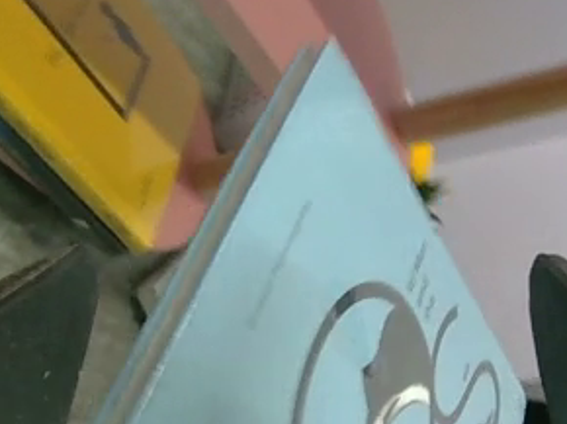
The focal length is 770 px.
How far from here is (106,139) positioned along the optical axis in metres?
0.45

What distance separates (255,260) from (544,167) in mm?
866

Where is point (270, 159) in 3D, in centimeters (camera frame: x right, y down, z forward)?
(-0.3, -1.4, 20.4)

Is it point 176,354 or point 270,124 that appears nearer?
point 176,354

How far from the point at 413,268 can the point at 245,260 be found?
9.5cm

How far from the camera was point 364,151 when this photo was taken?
0.24 m

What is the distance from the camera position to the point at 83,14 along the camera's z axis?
448 millimetres

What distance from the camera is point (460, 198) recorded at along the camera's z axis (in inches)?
40.46

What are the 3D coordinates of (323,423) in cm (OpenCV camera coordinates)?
(1.2, 6.2, 22.7)

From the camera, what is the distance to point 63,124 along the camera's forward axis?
1.371 ft

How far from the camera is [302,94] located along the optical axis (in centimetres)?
21.6

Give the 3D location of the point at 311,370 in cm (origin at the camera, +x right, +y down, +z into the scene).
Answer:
(0.8, 4.5, 22.1)

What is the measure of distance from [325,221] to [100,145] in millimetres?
247

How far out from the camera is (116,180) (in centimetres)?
44.8

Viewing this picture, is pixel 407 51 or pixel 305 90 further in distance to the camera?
pixel 407 51

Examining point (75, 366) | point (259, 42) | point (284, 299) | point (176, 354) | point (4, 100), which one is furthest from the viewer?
point (4, 100)

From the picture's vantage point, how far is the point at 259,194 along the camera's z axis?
0.20 meters

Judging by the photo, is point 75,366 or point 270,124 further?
point 270,124

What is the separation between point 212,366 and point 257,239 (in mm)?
34

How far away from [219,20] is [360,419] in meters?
0.19

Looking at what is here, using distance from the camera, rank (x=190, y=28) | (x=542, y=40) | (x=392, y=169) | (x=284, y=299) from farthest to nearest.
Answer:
1. (x=542, y=40)
2. (x=190, y=28)
3. (x=392, y=169)
4. (x=284, y=299)

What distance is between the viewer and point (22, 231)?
0.47 meters

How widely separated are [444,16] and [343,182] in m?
0.65
